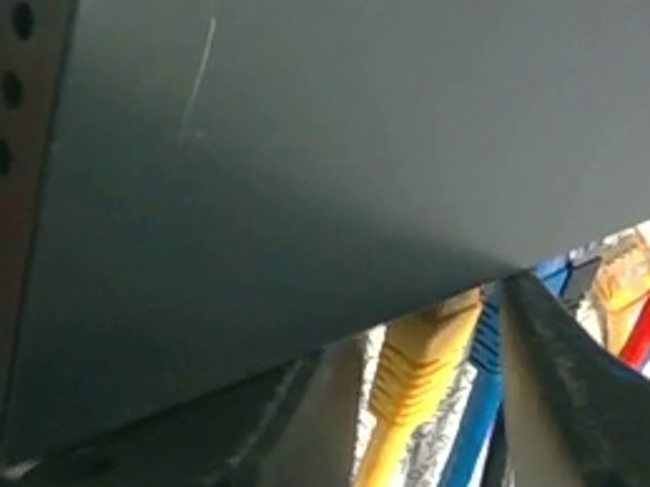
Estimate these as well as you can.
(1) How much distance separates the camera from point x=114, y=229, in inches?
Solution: roughly 3.0 inches
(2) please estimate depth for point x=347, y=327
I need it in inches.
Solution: roughly 4.3 inches
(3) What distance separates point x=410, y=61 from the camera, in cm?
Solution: roughly 9.4 centimeters
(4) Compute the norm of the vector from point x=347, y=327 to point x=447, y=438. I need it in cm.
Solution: roughly 11.1 centimeters
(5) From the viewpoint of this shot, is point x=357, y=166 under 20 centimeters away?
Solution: yes
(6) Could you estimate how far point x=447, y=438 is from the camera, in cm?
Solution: roughly 21.3 centimeters
